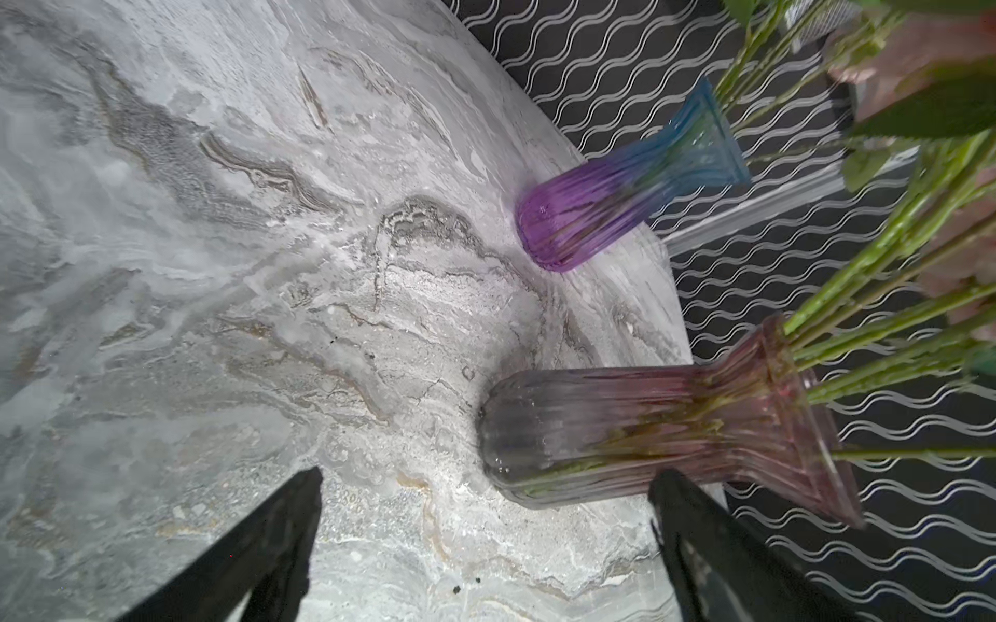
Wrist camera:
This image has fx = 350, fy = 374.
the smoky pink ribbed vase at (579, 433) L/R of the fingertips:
right
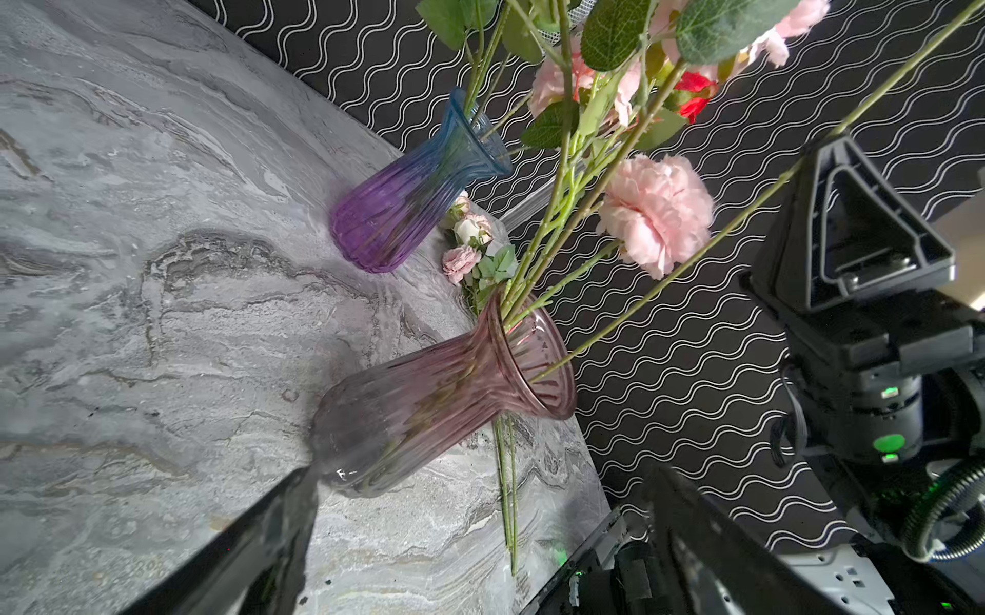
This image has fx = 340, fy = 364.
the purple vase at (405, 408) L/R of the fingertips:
left
